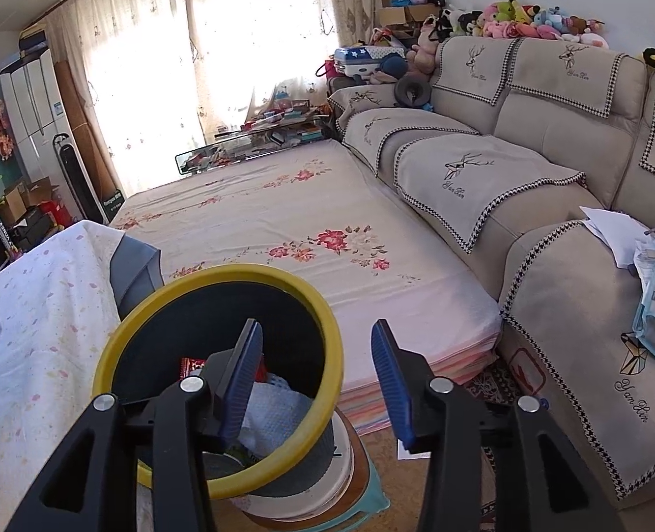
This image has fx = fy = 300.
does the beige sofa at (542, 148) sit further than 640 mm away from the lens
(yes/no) Yes
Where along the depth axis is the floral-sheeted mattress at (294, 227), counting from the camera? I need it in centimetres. I'd say 128.3 cm.
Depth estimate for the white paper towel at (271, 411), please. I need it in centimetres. The depth is 26.3 cm.
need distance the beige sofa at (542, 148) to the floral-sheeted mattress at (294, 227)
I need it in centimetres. 112.9 cm
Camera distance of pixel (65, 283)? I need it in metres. Depth: 0.259 m.
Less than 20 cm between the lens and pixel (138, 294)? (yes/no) No
